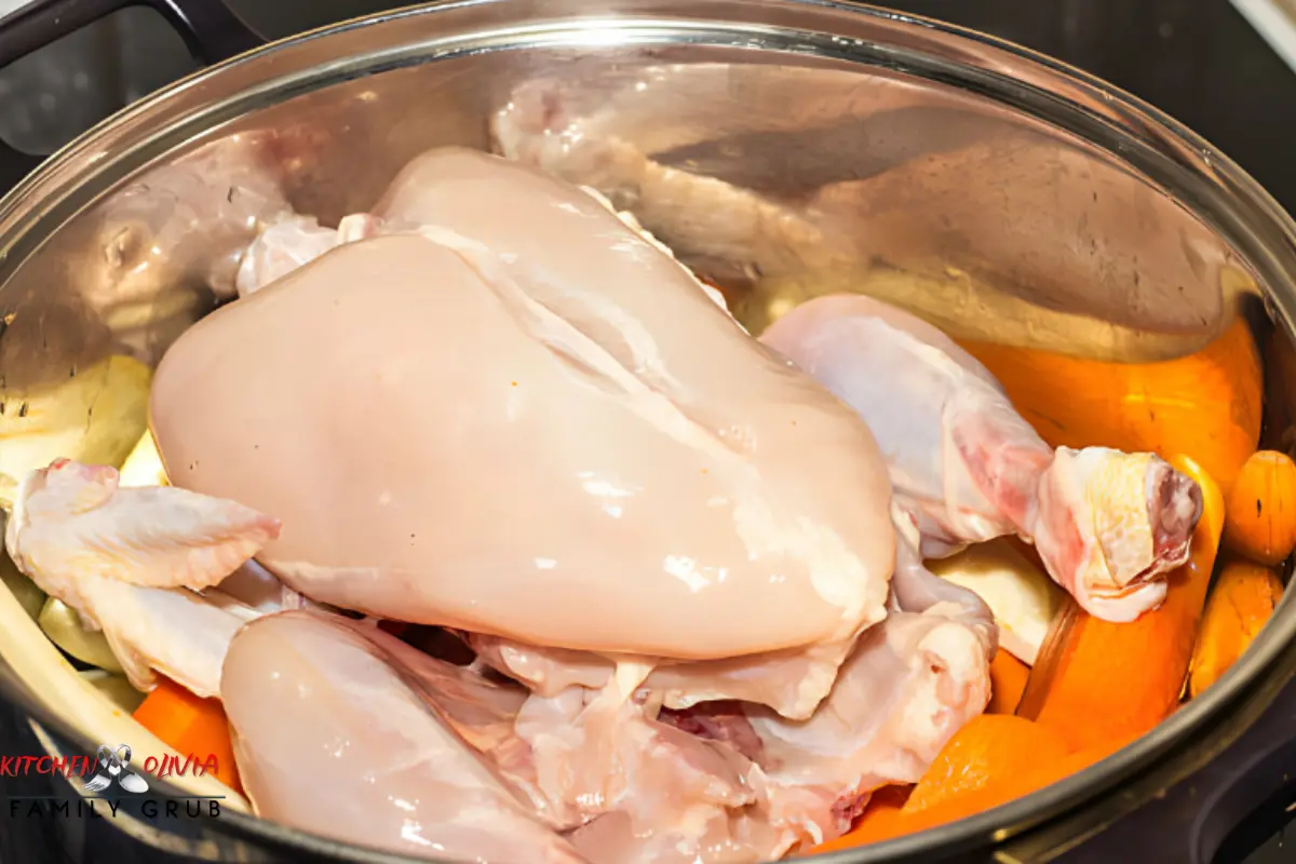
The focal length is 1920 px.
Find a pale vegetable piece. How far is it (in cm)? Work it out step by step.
Location: (1006, 593)
Opposite edges: (964, 550), (1045, 632)
Span in pixels = √((1045 - 964)² + (632 - 550)²) = 115 px
True span ≈ 2.9 cm
Distance from the camera = focal length · true span / span in pixels = 1920 · 2.9 / 115 = 48.4 cm
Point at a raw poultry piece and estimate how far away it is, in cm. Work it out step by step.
Location: (530, 434)
Opposite edges: (183, 336), (893, 548)
Span in pixels = √((893 - 183)² + (548 - 336)²) = 741 px
True span ≈ 15.6 cm
Distance from the camera = focal length · true span / span in pixels = 1920 · 15.6 / 741 = 40.4 cm
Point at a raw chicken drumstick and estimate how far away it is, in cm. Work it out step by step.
Location: (994, 457)
Opposite edges: (780, 318), (1165, 585)
Span in pixels = √((1165 - 780)² + (585 - 318)²) = 469 px
True span ≈ 11.0 cm
Distance from the camera = focal length · true span / span in pixels = 1920 · 11.0 / 469 = 45.0 cm
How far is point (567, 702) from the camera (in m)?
0.417
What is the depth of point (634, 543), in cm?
39.0
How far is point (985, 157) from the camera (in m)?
0.495
